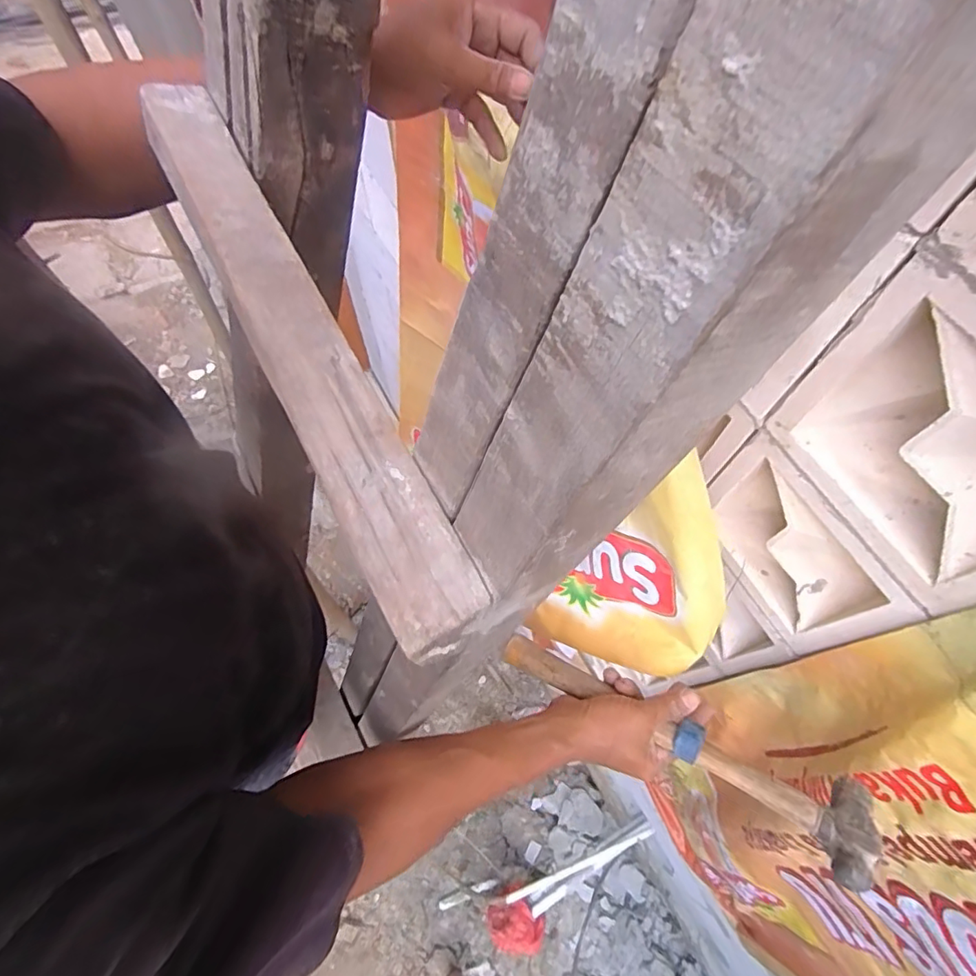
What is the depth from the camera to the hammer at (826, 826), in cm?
49.1
